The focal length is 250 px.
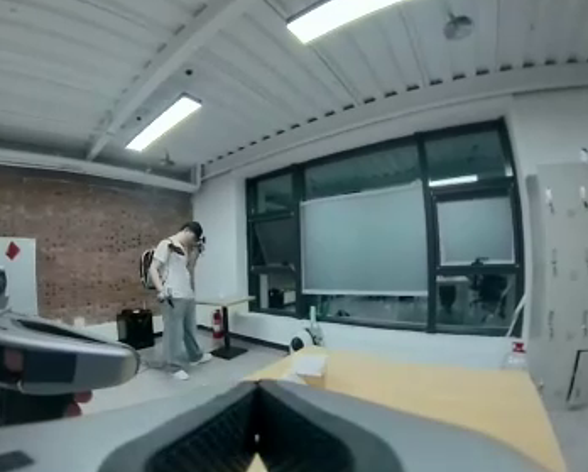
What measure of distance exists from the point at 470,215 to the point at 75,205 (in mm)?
4806

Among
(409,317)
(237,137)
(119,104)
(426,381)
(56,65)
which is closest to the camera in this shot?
(426,381)

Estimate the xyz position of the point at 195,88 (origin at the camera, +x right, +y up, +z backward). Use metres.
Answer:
(-0.920, 1.449, -2.189)

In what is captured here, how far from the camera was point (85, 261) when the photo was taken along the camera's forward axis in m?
2.788

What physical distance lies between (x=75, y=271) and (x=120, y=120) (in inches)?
82.64

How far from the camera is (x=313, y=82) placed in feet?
7.560

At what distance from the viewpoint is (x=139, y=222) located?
3517 mm

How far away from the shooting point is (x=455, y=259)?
2.508 m

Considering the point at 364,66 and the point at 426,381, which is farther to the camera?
the point at 364,66

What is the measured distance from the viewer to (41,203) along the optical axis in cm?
235.1

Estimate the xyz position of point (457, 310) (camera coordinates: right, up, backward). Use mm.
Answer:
(1771, -767, -2489)

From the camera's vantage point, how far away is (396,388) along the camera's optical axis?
2.581 feet

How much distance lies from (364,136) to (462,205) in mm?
1329

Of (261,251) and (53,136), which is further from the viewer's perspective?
(261,251)

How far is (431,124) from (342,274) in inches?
79.98

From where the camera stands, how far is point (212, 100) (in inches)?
95.52

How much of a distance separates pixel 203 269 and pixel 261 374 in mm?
3526

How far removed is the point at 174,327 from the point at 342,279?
2063 mm

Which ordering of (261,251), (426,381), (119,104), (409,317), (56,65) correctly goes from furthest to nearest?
(261,251)
(409,317)
(119,104)
(56,65)
(426,381)

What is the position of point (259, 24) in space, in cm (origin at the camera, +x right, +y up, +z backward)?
(-20.6, 153.4, -156.0)

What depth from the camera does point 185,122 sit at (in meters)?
2.761

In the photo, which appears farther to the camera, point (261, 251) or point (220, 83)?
point (261, 251)

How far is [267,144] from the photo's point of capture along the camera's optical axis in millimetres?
3402
